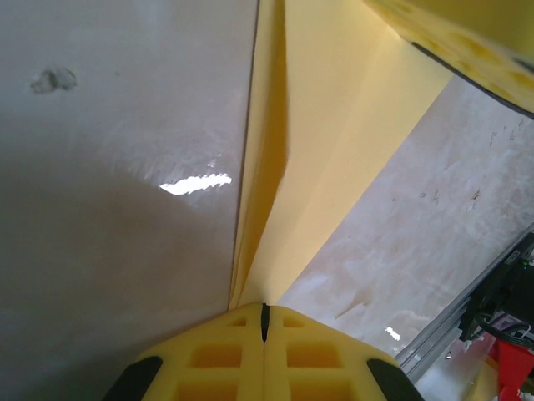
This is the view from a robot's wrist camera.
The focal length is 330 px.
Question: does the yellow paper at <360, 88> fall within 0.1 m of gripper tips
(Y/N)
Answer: Y

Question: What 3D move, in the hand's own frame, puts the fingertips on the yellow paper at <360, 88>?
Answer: right: 0.024 m; up: 0.062 m; forward: 0.018 m

